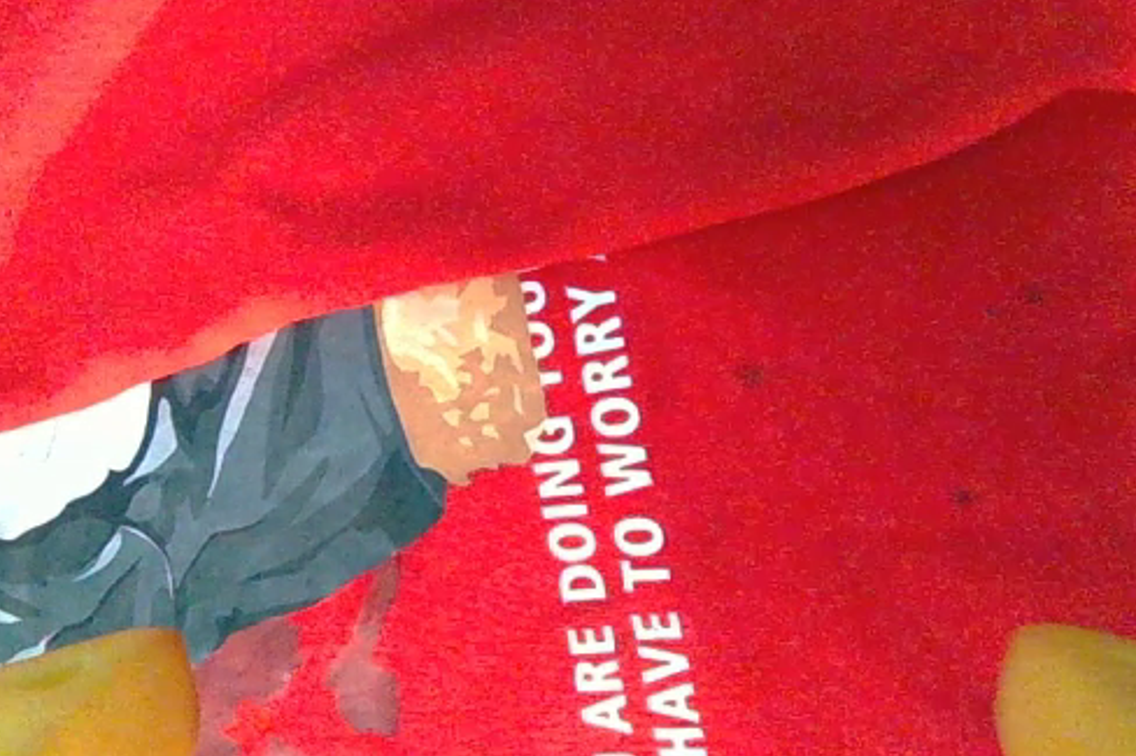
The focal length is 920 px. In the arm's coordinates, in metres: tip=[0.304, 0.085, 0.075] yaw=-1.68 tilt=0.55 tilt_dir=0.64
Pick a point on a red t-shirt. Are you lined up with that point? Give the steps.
Red t-shirt: pixel (950, 354)
Where the gripper would land: (741, 521)
Gap right in the picture ≈ 0.032 m
Gap up in the picture ≈ 0.029 m
Picture right, in the arm's axes = (cos(yaw), sin(yaw)) = (cos(-1.68), sin(-1.68)) = (-0.109, -0.994)
Picture up, in the arm's axes = (-sin(yaw), cos(yaw)) = (0.994, -0.109)
Move = gap right × picture right + gap up × picture up = 0.032 × (-0.109, -0.994) + 0.029 × (0.994, -0.109) = (0.025, -0.035) m
Goal = tip + move = (0.304, 0.085) + (0.025, -0.035) = (0.329, 0.050) m
Distance to move = √(0.025² + (-0.035)²) = 0.043 m
Lined up (within 0.02 m)? 0.043 ≥ 0.02, so no
